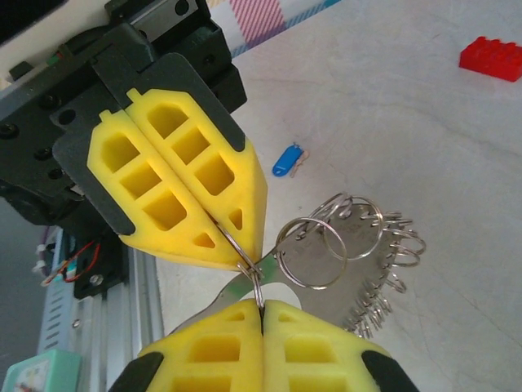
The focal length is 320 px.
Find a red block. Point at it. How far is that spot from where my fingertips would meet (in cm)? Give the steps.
Where the fingertips would meet: at (262, 318), depth ≈ 9.3 cm
Red block: at (492, 57), depth ≈ 34.6 cm
Forward = object depth - fingertip depth = 34.6 - 9.3 = 25.3 cm
Right of the fingertips ≈ 25.4 cm
Down from the fingertips ≈ -18.7 cm
Total distance = √(forward² + right² + down²) = √(25.3² + 25.4² + (-18.7)²) = 40.4 cm
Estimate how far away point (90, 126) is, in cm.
10.2
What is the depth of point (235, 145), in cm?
10.1
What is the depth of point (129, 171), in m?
0.10
